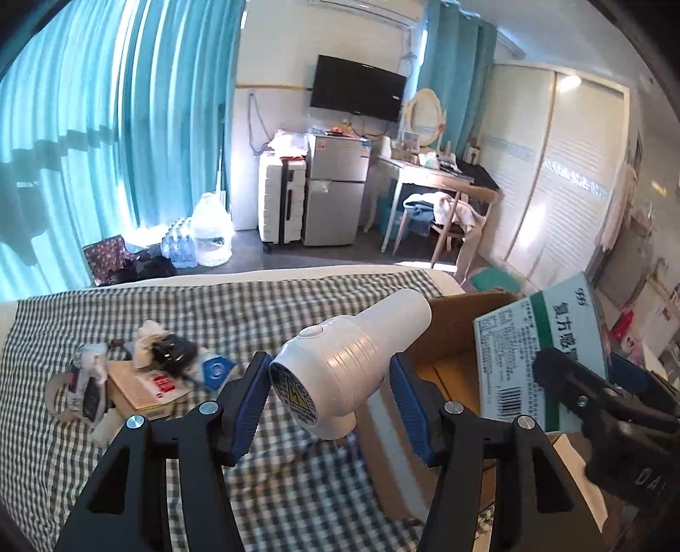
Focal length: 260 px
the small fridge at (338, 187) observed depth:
1.65 metres
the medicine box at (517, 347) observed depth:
0.11 metres
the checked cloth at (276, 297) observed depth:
0.46 metres
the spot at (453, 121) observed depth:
1.78 metres
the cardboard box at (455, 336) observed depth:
0.37 metres
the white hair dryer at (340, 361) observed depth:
0.10 metres
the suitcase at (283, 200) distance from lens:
1.59 metres
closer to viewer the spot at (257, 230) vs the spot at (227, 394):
the spot at (227, 394)
